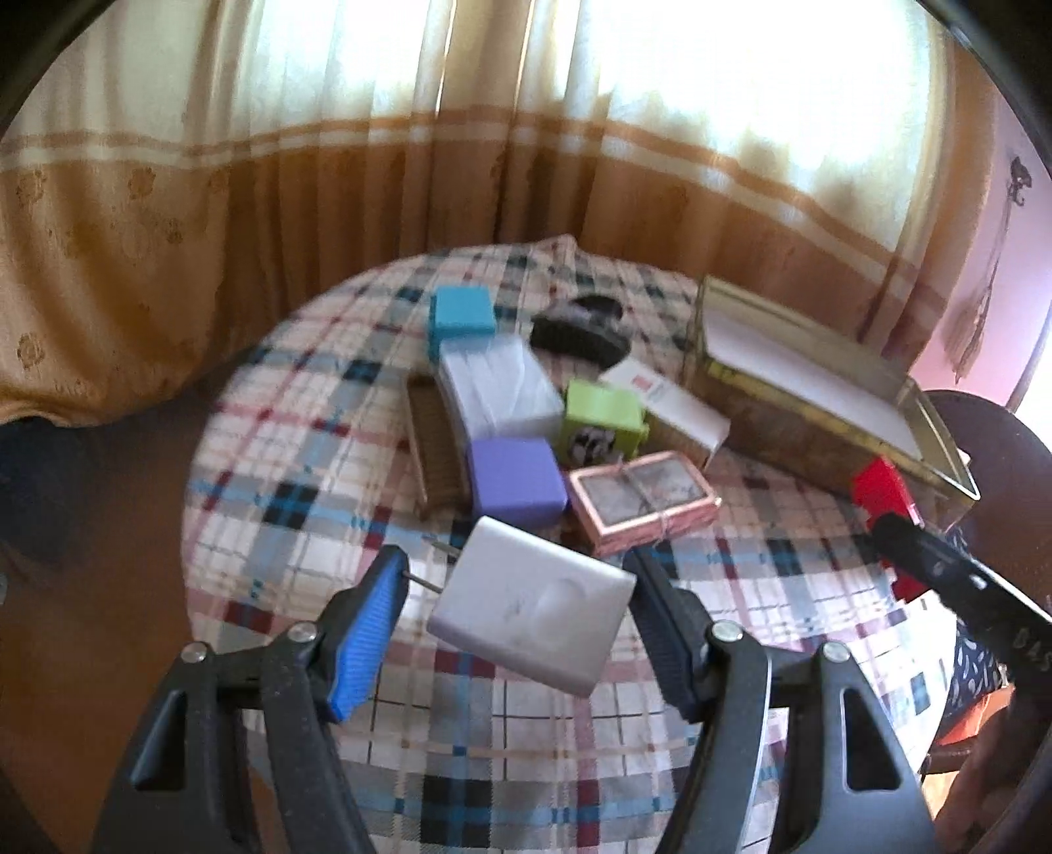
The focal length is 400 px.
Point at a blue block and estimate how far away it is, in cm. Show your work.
Pixel: (461, 313)
Edge pixels: (429, 324), (496, 324)
Span in pixels = 496 − 429 = 67 px
Real span ≈ 4.2 cm
Depth = focal length × real span ÷ span in pixels = 400 × 4.2 ÷ 67 = 25.1 cm
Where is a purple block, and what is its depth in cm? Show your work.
Pixel: (517, 478)
Edge pixels: (473, 489), (562, 477)
Span in pixels = √((562 − 473)² + (489 − 477)²) = 90 px
Real span ≈ 4.0 cm
Depth = focal length × real span ÷ span in pixels = 400 × 4.0 ÷ 90 = 17.8 cm
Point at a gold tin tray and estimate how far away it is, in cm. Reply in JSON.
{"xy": [780, 428], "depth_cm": 21.0}
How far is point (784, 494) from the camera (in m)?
0.213
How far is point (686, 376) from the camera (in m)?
0.250
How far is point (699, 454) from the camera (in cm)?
19.8
